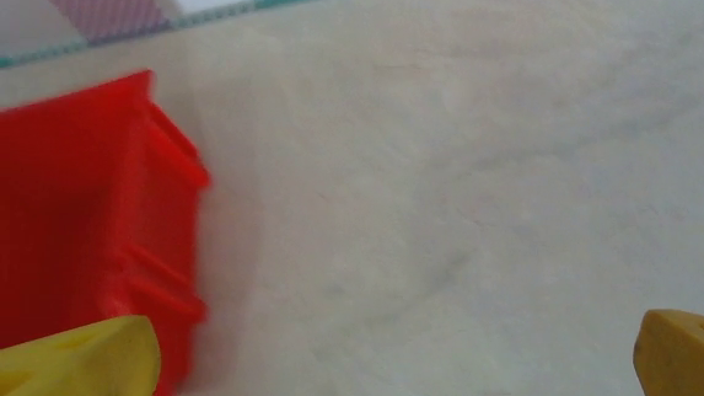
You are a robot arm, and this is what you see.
How much farther forward along the gripper's pointing direction is the red container seen at x=102, y=180 than the fingertips?
[A] 4.0 inches
[B] 18.0 inches
[C] 8.5 inches
[D] 38.1 inches

C

Is the red container seen at x=102, y=180 left or right of the gripper, and by how much?
[A] left 7.7 inches
[B] right 7.7 inches

A

